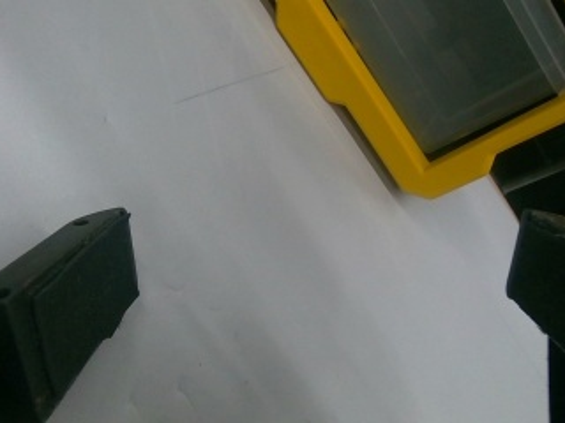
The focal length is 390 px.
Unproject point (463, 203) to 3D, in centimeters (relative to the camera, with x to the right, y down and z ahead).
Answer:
(14.2, -0.6, 29.8)

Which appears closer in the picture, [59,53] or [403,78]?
[59,53]

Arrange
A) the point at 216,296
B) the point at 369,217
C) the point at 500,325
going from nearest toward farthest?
the point at 216,296
the point at 369,217
the point at 500,325

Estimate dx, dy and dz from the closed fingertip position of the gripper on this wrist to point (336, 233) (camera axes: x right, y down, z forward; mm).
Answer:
(14, 4, 62)

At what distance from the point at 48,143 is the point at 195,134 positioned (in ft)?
0.161

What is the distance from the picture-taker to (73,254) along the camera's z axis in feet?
0.222

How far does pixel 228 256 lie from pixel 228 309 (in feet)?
0.059

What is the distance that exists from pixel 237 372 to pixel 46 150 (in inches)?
3.26

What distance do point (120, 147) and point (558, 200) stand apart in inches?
59.13

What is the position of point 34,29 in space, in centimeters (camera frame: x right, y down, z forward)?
(-7.4, -5.5, 11.5)

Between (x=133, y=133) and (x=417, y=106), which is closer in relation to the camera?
(x=133, y=133)

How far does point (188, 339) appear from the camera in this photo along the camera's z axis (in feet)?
0.360

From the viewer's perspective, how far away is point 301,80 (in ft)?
0.676

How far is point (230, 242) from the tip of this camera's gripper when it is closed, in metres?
0.035

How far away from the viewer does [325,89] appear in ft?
0.690

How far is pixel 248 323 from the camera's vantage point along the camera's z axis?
12.5 centimetres

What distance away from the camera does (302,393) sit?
0.128 metres

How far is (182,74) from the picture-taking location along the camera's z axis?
5.83 inches

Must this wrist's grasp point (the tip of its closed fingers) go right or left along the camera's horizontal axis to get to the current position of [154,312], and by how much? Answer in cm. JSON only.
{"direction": "left", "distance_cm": 4.6}

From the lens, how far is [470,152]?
0.188 meters

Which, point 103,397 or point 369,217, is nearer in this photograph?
point 103,397

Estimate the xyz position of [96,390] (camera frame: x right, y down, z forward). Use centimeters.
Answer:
(-4.4, 4.2, 9.0)

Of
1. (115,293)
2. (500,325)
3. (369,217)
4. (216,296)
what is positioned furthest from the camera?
(500,325)

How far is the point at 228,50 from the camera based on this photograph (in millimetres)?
174

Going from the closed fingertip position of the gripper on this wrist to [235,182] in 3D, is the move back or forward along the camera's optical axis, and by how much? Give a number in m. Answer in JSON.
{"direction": "forward", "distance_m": 0.033}

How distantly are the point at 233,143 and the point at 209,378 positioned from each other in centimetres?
8.6
